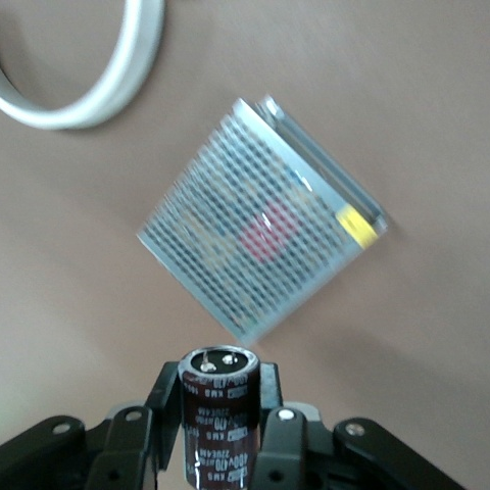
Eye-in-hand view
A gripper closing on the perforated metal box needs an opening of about 11.9 centimetres.
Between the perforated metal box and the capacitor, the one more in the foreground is the capacitor.
